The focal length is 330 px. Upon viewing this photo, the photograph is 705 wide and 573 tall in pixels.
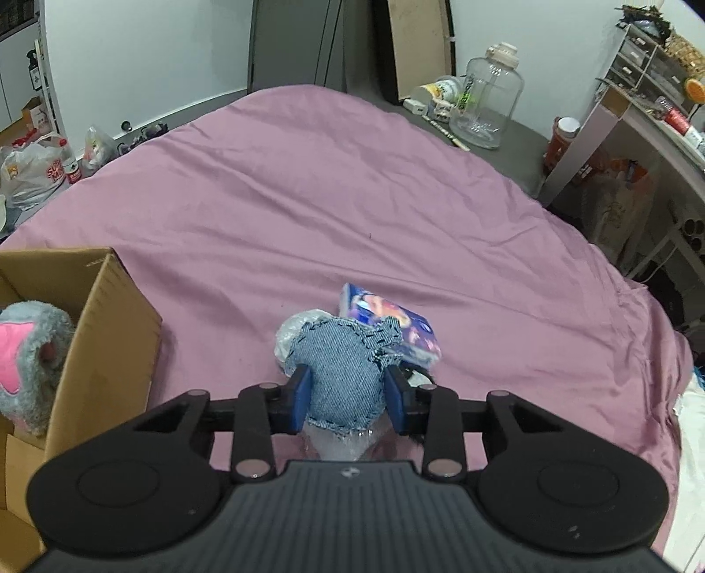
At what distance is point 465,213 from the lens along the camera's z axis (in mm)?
353

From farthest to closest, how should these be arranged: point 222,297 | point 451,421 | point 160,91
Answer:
point 160,91, point 222,297, point 451,421

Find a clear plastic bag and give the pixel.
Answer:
(290, 328)

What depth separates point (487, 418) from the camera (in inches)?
3.45

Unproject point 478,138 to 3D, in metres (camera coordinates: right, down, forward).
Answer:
(0.246, -0.297, 0.538)

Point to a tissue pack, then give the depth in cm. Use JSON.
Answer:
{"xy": [417, 336], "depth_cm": 19.9}

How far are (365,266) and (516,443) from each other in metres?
0.227

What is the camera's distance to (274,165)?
0.343 meters

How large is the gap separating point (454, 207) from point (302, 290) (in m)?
0.212

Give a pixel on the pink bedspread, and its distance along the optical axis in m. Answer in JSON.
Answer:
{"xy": [352, 199], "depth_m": 0.331}

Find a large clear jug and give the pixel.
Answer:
(486,102)

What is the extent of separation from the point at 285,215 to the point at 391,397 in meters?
0.228

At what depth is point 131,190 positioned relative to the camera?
0.296m

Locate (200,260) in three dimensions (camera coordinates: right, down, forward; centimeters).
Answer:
(-12.4, -2.8, 25.2)

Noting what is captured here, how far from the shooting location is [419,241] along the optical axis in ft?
1.022

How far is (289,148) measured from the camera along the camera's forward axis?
368 millimetres

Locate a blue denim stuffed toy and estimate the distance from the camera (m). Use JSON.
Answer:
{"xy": [339, 366], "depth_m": 0.140}

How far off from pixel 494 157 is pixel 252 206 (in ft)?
1.511

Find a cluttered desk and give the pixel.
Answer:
(638, 118)

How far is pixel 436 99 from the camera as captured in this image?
1.894 ft

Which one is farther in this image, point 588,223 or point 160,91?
point 160,91

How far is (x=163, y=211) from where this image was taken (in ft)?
0.927

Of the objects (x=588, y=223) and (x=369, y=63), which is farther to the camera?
(x=588, y=223)
